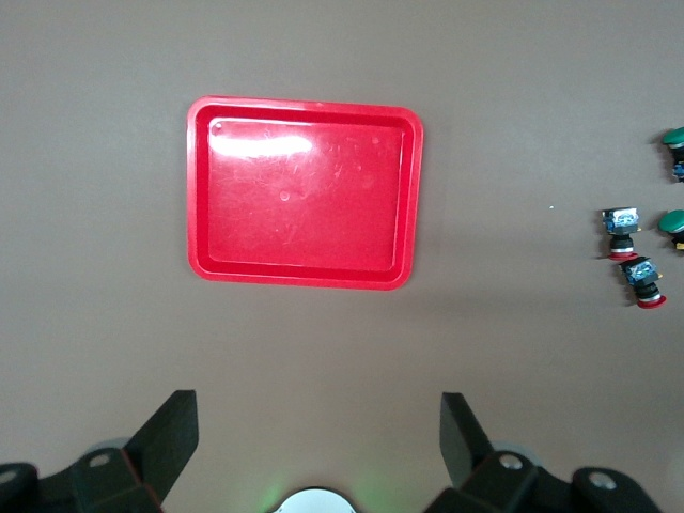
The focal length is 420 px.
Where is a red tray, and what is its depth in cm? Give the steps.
Pixel: (302, 187)
Edge pixels: (188, 187), (417, 199)
Size in pixels = √((417 − 188)² + (199 − 187)²) = 229 px
Physical size ≈ 32.9 cm
Distance from the camera = focal length × physical size ÷ size in pixels = 420 × 32.9 ÷ 229 = 60.3 cm
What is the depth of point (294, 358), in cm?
67.4
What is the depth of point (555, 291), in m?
0.660
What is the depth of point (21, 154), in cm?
60.5
